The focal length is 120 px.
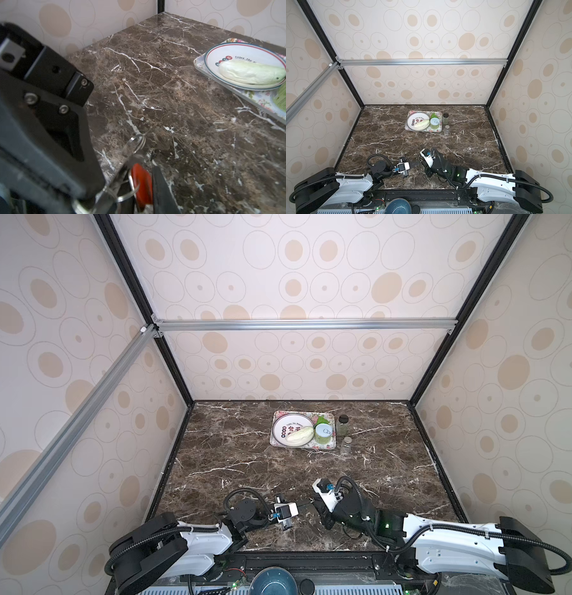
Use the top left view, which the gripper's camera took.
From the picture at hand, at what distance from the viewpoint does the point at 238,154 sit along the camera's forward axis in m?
0.225

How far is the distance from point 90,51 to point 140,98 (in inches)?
13.44

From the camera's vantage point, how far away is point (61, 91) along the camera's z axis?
0.346ft

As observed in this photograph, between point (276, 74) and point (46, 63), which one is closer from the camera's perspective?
point (46, 63)

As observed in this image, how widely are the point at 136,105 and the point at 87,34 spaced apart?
46.9 centimetres

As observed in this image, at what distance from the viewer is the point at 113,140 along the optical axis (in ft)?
0.877

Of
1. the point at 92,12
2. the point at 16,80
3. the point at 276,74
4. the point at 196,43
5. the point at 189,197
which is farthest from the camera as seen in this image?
the point at 92,12

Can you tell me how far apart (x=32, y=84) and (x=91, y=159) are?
0.071 m

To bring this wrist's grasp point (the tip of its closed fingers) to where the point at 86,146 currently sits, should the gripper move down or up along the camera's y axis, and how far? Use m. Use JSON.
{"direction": "up", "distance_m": 0.026}

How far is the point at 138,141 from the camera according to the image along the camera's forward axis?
25.7 centimetres

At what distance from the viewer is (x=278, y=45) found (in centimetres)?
42.5

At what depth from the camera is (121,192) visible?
0.065m

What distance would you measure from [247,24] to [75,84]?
25.80 inches

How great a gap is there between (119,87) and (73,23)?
0.385 m

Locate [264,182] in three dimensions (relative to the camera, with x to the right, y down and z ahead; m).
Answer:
(0.201, 0.117, 0.198)

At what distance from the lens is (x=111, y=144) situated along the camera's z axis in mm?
262

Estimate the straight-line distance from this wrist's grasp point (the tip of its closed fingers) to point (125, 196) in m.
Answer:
0.034

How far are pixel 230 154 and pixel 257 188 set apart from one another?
56 millimetres

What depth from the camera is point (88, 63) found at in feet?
1.479

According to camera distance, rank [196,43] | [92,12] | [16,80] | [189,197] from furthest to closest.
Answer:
[92,12] > [196,43] > [189,197] > [16,80]

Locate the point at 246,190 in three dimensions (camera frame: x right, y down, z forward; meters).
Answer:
(0.167, 0.126, 0.195)

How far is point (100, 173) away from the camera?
0.065 m

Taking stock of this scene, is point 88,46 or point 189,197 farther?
point 88,46

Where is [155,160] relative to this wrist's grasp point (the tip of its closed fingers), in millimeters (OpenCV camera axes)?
(24, 47, 140)

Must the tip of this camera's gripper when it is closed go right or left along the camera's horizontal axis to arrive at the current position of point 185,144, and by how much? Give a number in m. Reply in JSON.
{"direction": "right", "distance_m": 0.086}

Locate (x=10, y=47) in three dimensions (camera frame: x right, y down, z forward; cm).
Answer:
(-8.6, -3.7, 7.8)
